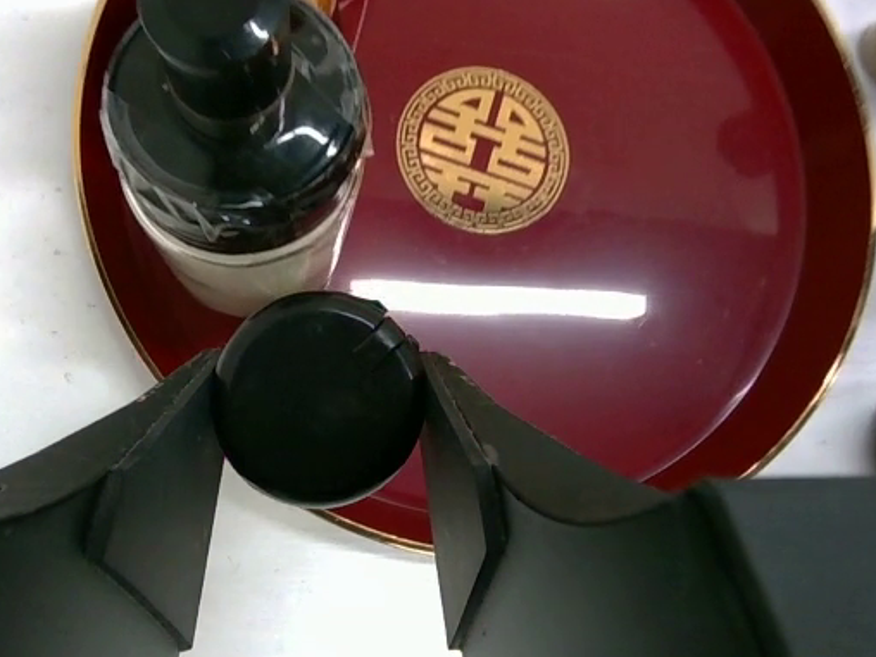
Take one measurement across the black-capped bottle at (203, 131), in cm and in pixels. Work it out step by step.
Real size ≈ 5.5 cm
Endpoints: (115, 163), (358, 76)
Apparent size = √((358 - 115)² + (163 - 76)²) = 258 px
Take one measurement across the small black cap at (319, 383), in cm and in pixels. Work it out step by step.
Real size ≈ 4.1 cm
Endpoints: (319, 294), (319, 507)
Apparent size = 507 - 294 = 213 px
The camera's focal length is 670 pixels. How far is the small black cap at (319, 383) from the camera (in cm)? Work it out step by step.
Depth = focal length × real size / apparent size = 670 × 4.1 / 213 = 12.9 cm
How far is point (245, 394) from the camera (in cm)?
12.7
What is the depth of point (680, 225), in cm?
26.9
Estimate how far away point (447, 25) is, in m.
0.275
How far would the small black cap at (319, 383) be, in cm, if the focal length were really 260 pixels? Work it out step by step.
Depth = focal length × real size / apparent size = 260 × 4.1 / 213 = 5.0 cm
